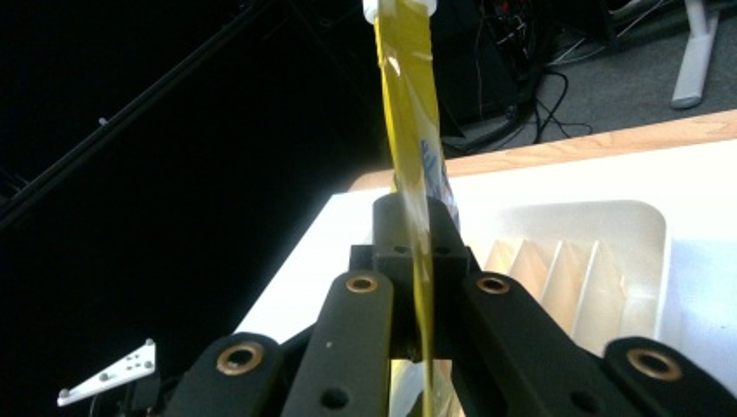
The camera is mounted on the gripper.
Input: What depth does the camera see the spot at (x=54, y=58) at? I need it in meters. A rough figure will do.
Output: approx. 0.97 m
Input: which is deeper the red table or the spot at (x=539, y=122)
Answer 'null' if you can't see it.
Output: null
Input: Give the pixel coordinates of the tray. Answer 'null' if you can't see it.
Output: (x=642, y=226)
